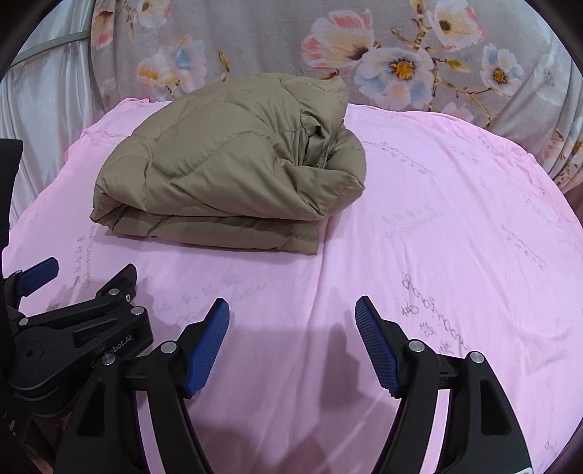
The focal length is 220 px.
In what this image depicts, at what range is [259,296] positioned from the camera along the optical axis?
14.6 cm

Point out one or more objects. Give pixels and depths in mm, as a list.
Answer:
- jacket [233, 160]: 130 mm

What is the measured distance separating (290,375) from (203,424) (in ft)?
0.19

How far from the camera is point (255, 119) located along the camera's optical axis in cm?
14.6

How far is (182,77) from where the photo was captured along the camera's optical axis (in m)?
0.46

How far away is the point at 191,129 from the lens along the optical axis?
14.4 cm

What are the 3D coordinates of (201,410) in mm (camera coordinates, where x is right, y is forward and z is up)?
(-50, 91, -91)

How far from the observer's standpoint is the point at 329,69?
1.406 ft

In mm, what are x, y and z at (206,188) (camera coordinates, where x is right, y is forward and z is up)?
(-56, 133, 36)

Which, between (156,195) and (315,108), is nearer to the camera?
(156,195)

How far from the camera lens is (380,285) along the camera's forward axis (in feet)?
0.49

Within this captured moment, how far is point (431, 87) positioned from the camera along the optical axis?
0.39 meters

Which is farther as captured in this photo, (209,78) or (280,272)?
(209,78)

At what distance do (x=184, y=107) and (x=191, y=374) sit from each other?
0.759 feet

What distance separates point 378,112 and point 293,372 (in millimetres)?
569

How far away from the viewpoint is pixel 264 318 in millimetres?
134

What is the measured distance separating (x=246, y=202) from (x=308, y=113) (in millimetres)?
105

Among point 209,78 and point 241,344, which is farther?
point 209,78
